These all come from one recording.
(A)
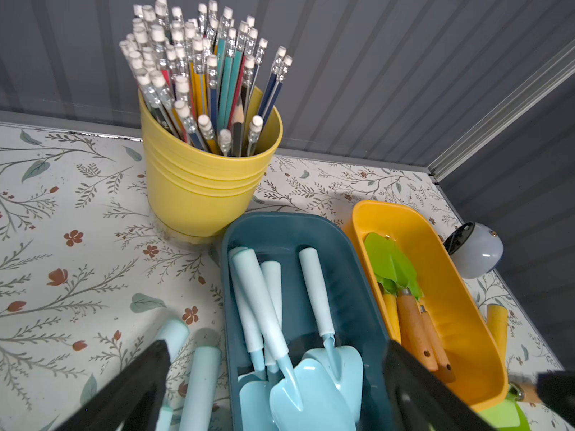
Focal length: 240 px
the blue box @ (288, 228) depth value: 31cm
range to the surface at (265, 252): 32cm
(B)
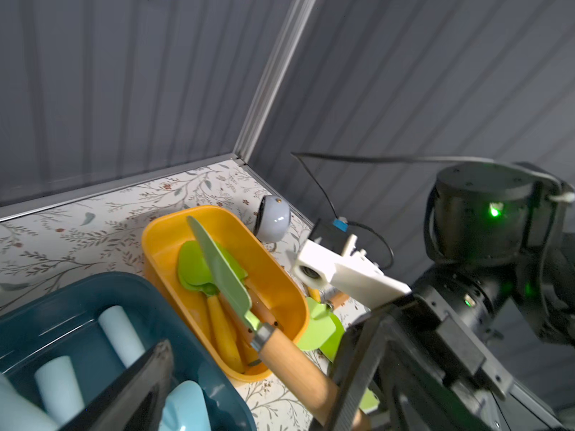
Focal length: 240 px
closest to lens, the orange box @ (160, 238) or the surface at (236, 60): the orange box @ (160, 238)
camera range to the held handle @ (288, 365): 16cm
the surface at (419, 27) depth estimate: 48cm
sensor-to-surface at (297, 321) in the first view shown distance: 29cm
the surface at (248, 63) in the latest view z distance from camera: 56cm
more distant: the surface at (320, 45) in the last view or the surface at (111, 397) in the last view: the surface at (320, 45) in the last view
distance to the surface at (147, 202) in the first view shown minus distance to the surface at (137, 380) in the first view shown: 22cm
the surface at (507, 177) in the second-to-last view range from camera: 58cm
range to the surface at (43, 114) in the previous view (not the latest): 31cm
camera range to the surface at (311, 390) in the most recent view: 15cm
